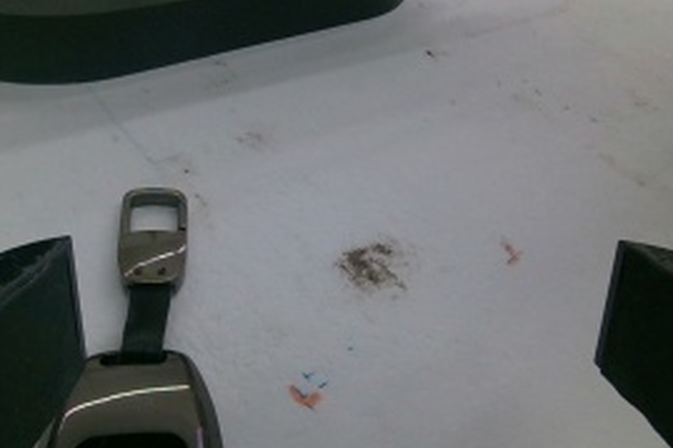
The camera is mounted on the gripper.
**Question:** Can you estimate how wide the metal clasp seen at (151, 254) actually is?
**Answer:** 0.8 inches, roughly.

